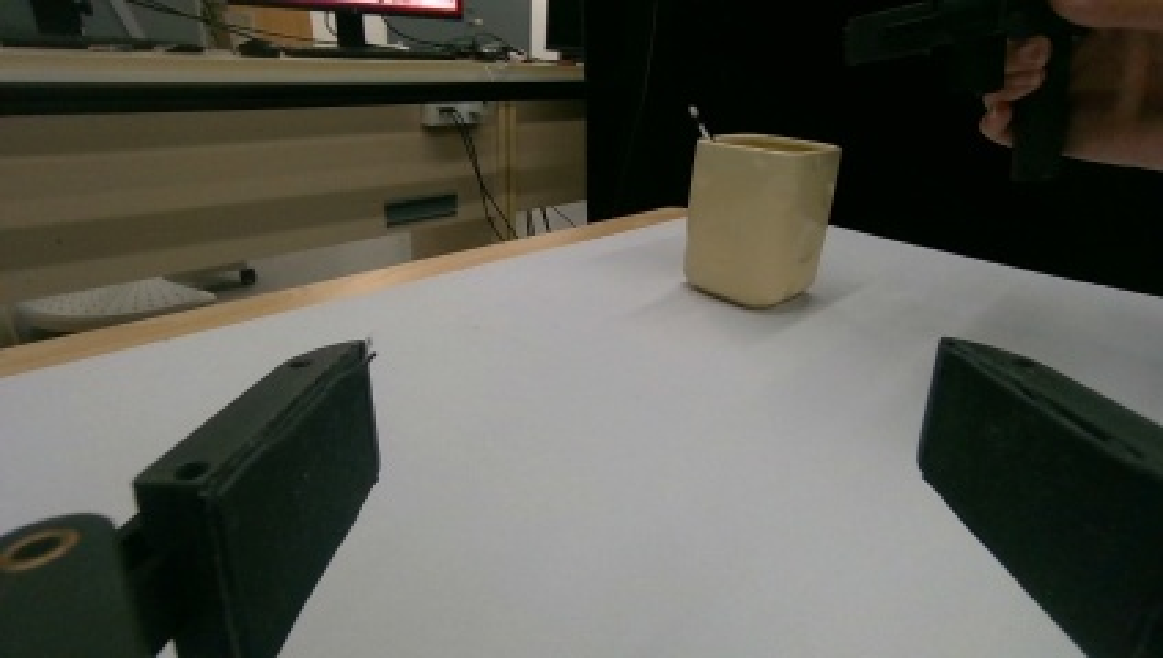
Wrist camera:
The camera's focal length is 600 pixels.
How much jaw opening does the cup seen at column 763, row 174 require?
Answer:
0.097 metres.
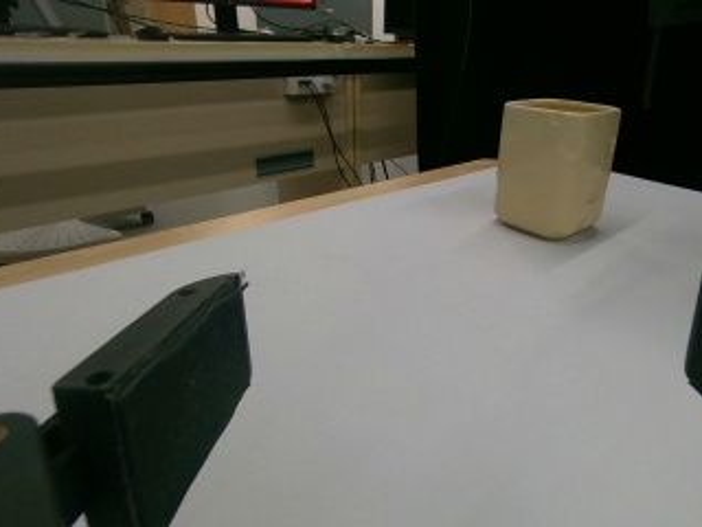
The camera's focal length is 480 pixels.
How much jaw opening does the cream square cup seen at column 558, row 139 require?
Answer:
0.098 metres.
